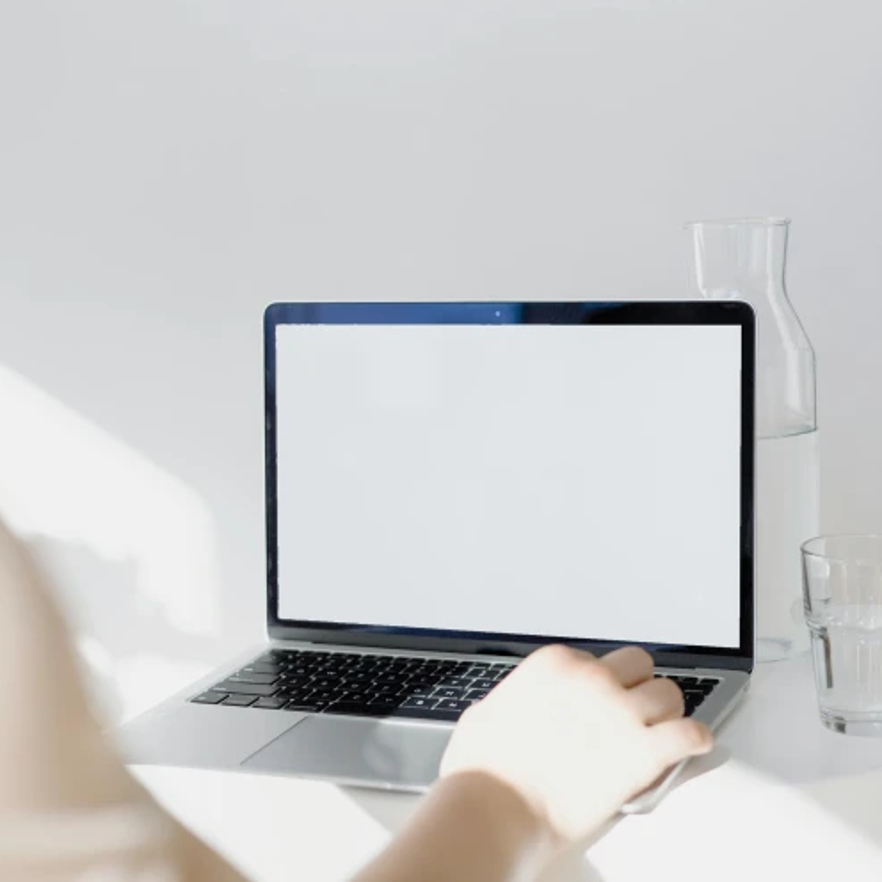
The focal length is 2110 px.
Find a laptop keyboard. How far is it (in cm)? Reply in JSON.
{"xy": [376, 685], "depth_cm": 118.9}
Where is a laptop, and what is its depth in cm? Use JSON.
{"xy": [481, 527], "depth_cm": 125.3}
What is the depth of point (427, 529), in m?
1.262
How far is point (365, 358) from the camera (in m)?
1.269
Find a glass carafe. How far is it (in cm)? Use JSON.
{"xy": [777, 418], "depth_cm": 125.7}
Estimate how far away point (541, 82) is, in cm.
142.3
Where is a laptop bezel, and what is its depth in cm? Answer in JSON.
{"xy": [513, 319], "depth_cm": 123.9}
